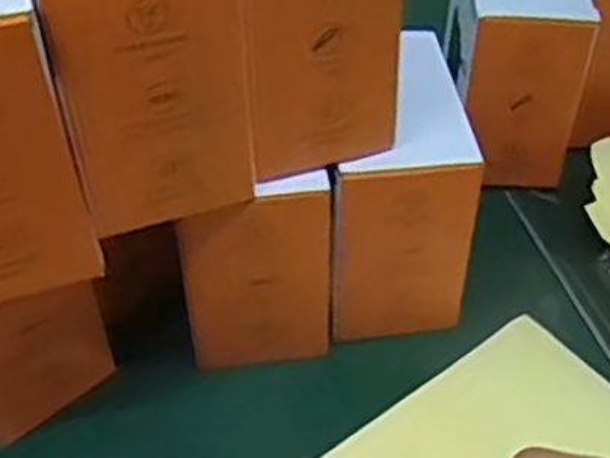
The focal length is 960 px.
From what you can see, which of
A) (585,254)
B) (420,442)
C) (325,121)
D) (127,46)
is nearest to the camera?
(127,46)

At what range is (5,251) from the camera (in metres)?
0.337

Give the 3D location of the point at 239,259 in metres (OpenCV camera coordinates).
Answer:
(-0.027, 0.013, 0.414)

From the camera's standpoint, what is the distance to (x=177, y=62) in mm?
333

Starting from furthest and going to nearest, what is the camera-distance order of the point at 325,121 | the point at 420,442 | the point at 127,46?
the point at 420,442
the point at 325,121
the point at 127,46

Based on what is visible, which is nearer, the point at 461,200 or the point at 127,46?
the point at 127,46

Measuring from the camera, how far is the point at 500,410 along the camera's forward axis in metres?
0.459

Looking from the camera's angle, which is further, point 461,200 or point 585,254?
point 585,254

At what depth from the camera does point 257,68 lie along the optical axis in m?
0.353

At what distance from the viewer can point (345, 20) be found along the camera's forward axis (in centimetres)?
35.4

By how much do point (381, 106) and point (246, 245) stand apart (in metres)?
0.081

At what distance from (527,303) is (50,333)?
234mm

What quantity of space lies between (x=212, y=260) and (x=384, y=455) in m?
0.126

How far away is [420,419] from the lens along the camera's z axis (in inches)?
17.93

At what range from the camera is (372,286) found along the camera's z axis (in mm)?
447

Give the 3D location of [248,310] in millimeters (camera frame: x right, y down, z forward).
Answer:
(-25, 37, 436)

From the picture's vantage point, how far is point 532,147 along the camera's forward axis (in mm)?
531

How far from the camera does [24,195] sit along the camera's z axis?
32.4 centimetres

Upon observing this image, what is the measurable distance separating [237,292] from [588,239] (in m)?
0.200

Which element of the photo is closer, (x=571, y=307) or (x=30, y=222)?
(x=30, y=222)

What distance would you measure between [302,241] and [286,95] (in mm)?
72

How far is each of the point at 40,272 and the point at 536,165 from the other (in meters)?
0.297

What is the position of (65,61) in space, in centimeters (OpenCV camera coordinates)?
(-7.4, -5.2, 31.5)
